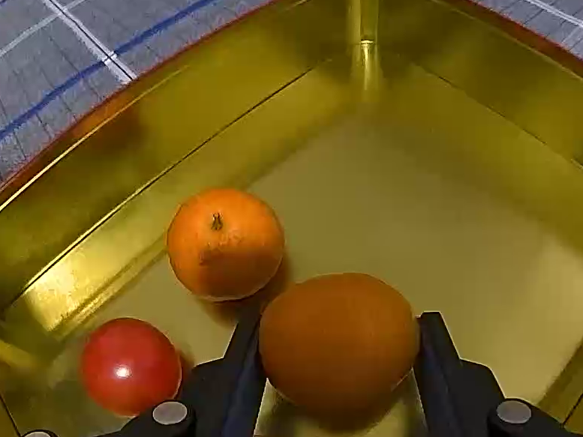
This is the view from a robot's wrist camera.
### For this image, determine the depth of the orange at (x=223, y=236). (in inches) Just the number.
5.3

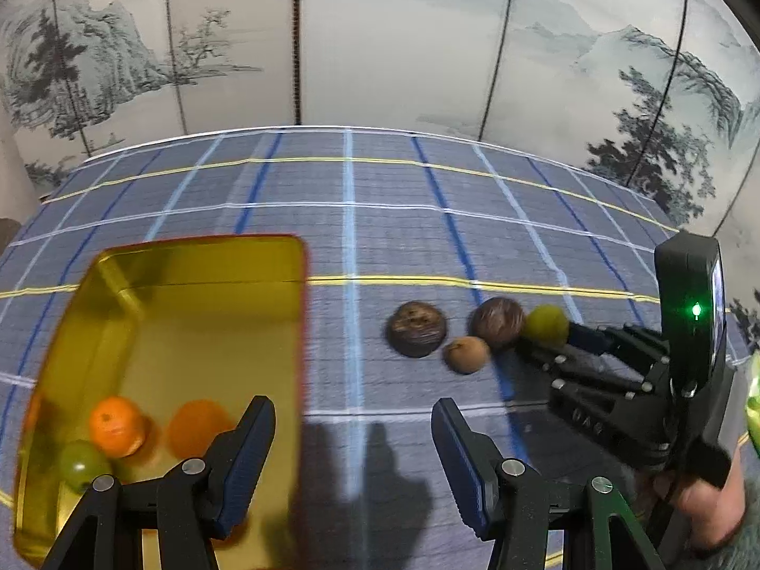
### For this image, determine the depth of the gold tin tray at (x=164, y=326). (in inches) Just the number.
8.6

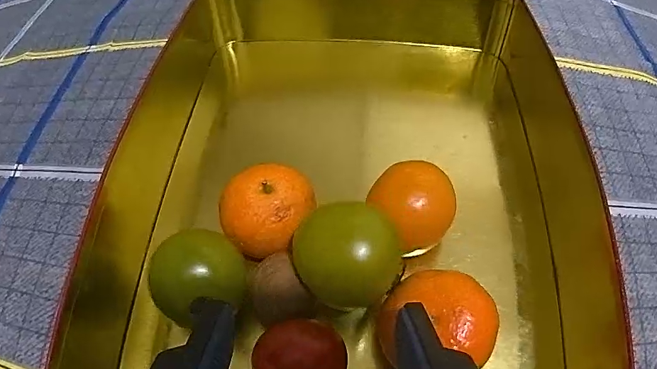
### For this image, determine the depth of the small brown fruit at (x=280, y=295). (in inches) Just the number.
5.7

